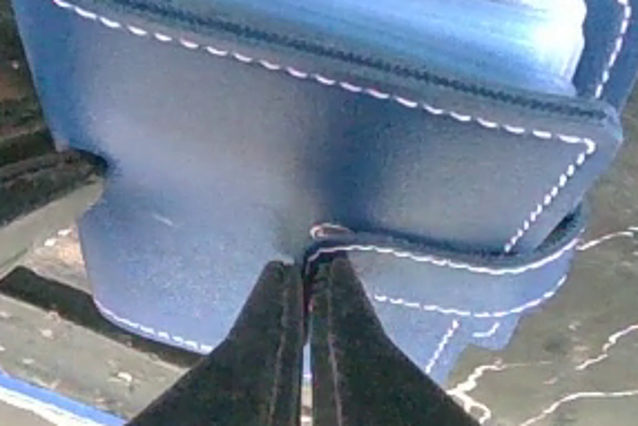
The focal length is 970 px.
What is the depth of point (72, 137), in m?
0.145
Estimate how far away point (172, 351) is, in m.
0.262
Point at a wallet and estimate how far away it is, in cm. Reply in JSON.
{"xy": [335, 61], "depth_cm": 11.2}
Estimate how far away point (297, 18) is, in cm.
11.4
